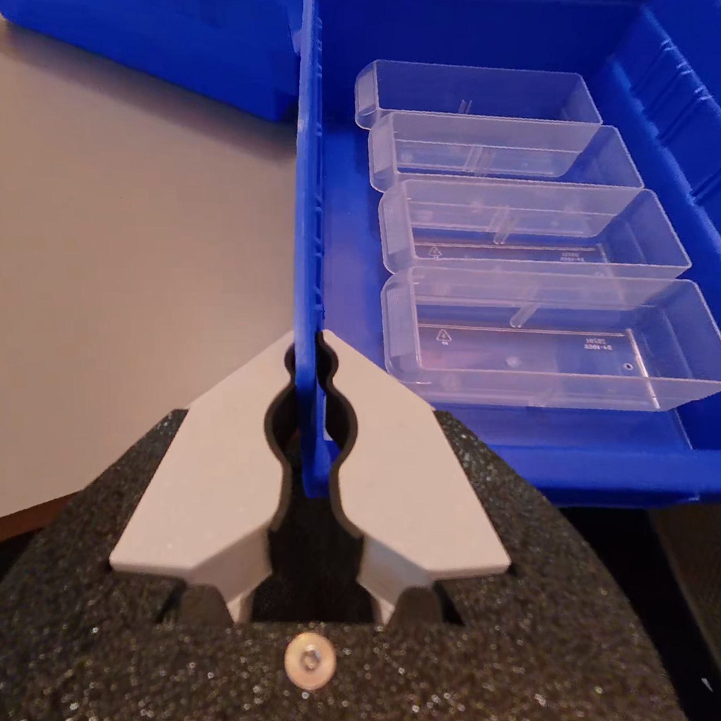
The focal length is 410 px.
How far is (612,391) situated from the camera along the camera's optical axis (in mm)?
200

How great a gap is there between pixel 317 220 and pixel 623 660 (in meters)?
0.15

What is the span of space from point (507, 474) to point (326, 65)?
1.008 ft

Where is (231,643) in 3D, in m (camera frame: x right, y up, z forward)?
(-0.017, -0.035, 0.048)

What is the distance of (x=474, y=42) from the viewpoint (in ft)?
0.95

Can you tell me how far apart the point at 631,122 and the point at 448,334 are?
0.604 feet

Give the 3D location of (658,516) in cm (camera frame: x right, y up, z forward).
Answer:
(15.5, -8.4, 23.9)

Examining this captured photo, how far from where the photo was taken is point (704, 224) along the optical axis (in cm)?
23.5

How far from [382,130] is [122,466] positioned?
10.03 inches

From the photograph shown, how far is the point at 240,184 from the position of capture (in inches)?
10.71

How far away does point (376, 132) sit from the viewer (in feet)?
0.88

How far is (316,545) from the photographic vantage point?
0.18 metres

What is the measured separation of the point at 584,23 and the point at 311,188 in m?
0.26

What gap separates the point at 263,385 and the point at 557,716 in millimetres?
79

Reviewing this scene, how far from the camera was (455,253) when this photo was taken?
0.850 feet

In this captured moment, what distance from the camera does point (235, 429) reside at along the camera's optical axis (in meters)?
0.09

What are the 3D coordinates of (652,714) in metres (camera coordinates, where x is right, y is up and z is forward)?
(0.034, -0.042, 0.052)

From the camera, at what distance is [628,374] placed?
0.23 meters
